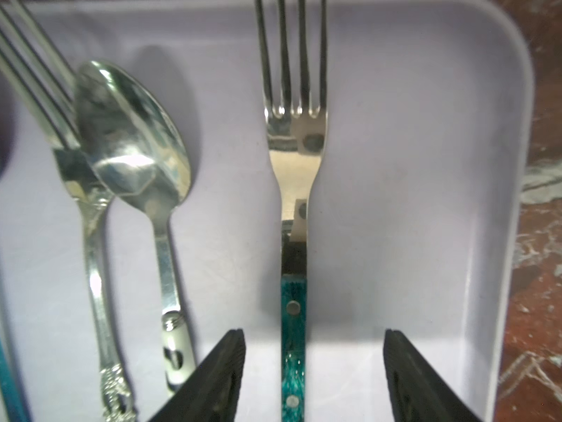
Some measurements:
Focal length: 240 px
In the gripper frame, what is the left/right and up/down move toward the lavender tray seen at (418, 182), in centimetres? Right: 4.5 centimetres, up: 5.1 centimetres
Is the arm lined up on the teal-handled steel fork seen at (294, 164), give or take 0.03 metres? No
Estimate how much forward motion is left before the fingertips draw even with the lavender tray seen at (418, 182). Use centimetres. 3.4 centimetres
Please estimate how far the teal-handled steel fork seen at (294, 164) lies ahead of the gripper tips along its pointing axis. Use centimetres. 3.5 centimetres
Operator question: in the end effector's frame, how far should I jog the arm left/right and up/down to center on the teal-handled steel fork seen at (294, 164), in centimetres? Left: 0.9 centimetres, up: 5.8 centimetres
